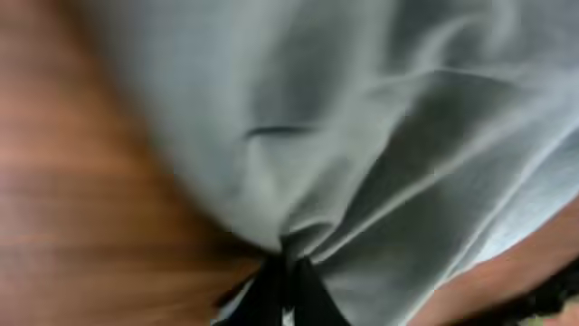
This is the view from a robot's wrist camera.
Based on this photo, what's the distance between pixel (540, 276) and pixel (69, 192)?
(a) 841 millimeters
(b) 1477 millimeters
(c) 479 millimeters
(c) 479 millimeters

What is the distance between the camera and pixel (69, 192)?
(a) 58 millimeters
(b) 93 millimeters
(a) 58 millimeters

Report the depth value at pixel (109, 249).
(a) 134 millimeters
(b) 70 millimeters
(b) 70 millimeters

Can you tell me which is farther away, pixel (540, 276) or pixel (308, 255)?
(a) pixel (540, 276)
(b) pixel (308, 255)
(a) pixel (540, 276)

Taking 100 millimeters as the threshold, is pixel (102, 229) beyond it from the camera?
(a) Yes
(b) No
(b) No

